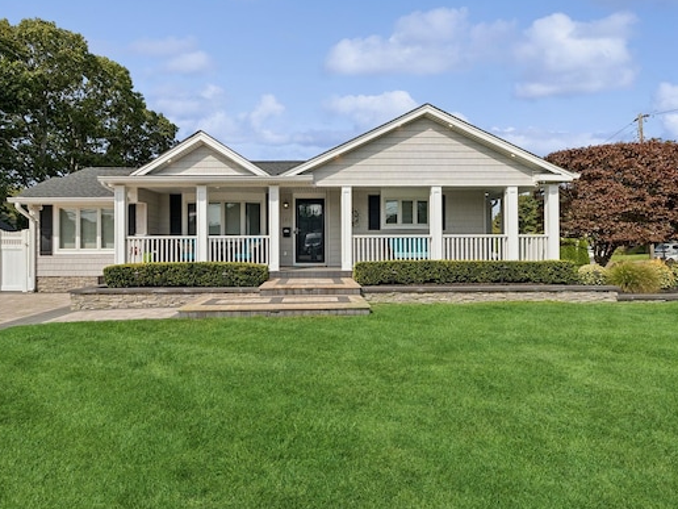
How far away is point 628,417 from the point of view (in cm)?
441

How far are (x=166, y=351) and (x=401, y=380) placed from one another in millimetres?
3261

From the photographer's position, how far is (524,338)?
24.1ft

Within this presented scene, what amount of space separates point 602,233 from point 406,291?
27.7 feet

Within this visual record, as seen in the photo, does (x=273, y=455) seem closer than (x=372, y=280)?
Yes

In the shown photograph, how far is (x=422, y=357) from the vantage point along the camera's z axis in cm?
628

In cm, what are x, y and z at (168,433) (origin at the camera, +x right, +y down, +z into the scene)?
(-141, 148, 395)

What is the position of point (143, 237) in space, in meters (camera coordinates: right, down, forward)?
(-5.59, -0.49, 13.46)

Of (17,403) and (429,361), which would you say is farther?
(429,361)

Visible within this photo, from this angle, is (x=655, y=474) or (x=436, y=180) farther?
(x=436, y=180)

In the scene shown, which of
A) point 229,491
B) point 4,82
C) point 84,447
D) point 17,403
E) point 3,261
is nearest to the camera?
point 229,491

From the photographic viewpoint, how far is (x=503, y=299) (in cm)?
1160

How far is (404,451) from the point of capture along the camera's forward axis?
3.69 metres

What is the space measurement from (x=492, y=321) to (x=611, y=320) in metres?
2.24

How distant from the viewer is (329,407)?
4.55m

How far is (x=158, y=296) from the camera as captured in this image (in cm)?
1154

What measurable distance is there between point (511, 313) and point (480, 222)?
23.5 feet

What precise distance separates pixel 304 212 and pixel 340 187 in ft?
7.89

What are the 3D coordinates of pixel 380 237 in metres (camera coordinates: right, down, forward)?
(1.18, -0.50, 13.85)

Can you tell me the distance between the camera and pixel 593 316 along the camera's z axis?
30.6ft

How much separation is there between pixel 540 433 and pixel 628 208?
1392cm

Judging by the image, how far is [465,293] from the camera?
1155 cm

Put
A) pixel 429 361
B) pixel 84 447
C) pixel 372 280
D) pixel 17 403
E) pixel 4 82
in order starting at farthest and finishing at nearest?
pixel 4 82
pixel 372 280
pixel 429 361
pixel 17 403
pixel 84 447
